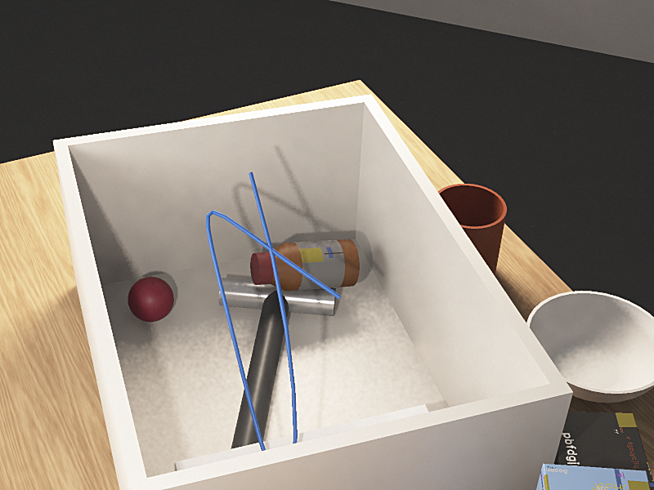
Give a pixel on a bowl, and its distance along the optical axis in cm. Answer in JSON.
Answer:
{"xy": [598, 344], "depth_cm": 97.5}

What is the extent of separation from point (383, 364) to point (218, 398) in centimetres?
15.4

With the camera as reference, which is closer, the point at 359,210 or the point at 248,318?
the point at 248,318

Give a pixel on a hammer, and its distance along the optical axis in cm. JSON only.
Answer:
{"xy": [267, 343], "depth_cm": 92.8}

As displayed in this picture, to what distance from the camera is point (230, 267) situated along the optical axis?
1046mm

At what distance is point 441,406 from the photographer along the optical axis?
0.911 meters

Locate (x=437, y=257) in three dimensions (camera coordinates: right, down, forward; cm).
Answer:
(9.3, 1.1, 86.9)

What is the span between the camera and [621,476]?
0.656m

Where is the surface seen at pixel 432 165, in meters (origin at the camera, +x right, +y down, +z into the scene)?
(0.123, -0.093, 1.203)

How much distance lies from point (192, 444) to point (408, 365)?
21.1 cm

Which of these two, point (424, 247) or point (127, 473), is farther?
point (424, 247)

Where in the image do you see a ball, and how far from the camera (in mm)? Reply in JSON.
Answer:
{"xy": [150, 299], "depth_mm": 953}

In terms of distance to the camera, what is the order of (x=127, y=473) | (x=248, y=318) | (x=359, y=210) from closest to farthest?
(x=127, y=473), (x=248, y=318), (x=359, y=210)

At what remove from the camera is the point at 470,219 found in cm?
105.2

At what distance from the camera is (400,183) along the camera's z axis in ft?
3.038

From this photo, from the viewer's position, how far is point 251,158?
38.63 inches

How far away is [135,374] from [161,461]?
4.08 inches

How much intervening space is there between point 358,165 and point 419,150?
0.707 feet

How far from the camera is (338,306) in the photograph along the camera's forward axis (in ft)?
3.300

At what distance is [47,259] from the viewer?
1052mm
